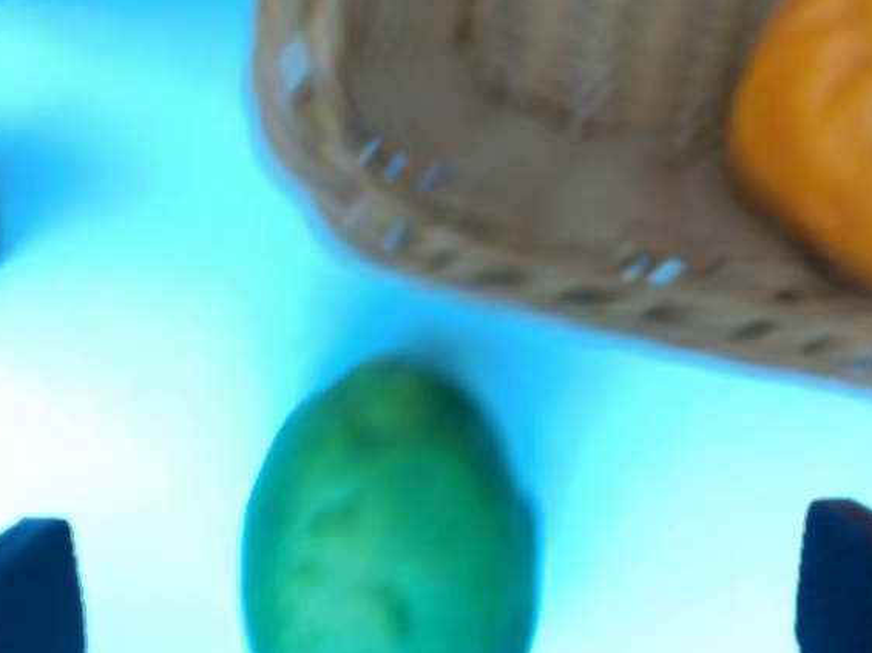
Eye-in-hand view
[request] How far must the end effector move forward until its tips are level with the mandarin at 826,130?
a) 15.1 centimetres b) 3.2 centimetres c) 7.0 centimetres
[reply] c)
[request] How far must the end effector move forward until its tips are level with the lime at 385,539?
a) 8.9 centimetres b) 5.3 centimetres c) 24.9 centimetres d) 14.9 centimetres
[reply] b)
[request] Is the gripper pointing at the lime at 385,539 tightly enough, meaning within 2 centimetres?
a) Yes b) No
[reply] b)
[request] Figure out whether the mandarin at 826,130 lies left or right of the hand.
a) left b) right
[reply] b)
